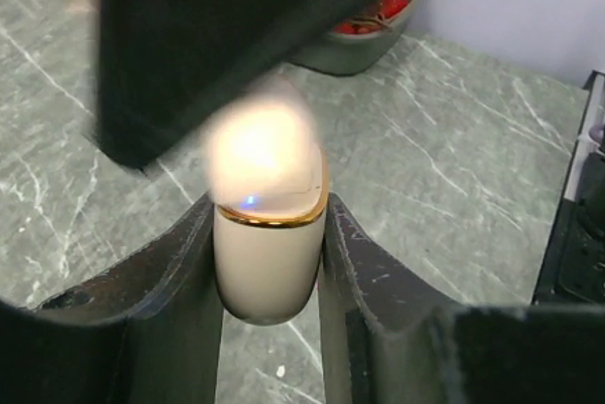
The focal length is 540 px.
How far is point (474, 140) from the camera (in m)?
0.57
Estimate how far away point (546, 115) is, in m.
0.62
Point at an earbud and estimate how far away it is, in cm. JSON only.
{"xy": [264, 157], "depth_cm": 10.5}
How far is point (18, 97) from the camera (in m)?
0.54
